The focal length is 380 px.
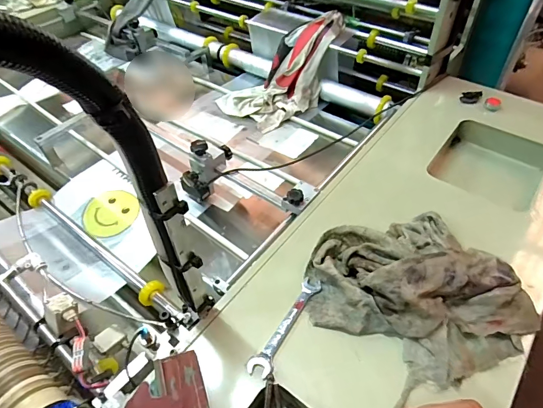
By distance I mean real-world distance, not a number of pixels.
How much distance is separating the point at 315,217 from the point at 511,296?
0.910ft

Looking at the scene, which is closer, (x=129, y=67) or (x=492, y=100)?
(x=492, y=100)

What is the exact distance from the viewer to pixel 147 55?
1066mm

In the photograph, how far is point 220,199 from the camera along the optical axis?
74.5 cm

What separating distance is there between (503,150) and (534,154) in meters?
0.050

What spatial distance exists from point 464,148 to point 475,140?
23 mm

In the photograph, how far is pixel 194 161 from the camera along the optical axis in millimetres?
680

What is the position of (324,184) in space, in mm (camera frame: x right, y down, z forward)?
(91, -34, 644)

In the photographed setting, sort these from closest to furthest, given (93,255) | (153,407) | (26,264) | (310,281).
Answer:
(153,407) → (310,281) → (26,264) → (93,255)

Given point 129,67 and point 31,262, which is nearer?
point 31,262

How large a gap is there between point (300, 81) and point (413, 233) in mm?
537

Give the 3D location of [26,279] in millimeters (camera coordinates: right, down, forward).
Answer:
(-402, 124, 618)

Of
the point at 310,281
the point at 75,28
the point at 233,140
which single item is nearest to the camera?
the point at 310,281

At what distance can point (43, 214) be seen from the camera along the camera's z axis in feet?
2.486

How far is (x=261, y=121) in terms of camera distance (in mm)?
893

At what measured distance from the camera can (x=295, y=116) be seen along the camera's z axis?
905 mm

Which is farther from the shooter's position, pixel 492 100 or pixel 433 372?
pixel 492 100

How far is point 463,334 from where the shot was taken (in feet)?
1.431

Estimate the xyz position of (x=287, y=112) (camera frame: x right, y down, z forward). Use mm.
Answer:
(37, -216, 890)

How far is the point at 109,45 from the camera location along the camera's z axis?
108.5 centimetres

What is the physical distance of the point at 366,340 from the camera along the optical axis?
0.449 metres

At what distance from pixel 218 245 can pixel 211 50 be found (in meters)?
0.643

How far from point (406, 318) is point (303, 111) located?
0.602 metres
